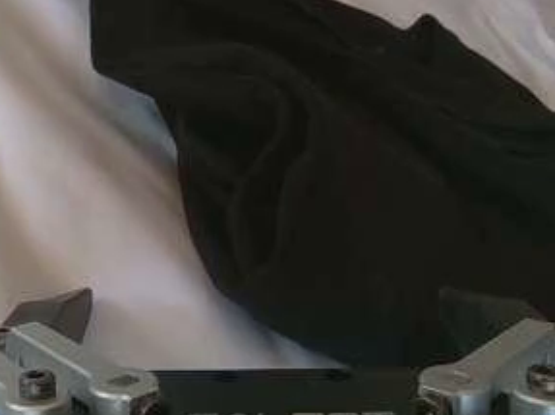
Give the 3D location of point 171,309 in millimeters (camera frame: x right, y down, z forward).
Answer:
(-33, 31, 235)

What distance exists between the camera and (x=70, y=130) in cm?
26.7

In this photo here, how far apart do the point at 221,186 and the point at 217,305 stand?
0.156 ft

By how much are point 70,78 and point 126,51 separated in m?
0.03

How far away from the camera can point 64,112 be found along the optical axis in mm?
272

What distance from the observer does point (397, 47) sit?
1.594 ft

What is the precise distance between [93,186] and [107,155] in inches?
0.75

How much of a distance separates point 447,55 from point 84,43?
284 mm

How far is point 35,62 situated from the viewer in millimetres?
286

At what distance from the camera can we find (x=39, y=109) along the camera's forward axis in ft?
0.88

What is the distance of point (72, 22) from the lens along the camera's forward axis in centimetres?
31.9

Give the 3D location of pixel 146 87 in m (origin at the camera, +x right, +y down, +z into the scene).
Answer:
(-0.051, -0.047, 0.291)

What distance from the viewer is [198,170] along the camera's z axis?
0.28 meters

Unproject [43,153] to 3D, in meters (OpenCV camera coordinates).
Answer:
(-0.079, -0.018, 0.251)

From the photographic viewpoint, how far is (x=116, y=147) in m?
0.27

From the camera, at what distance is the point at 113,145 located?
273 mm
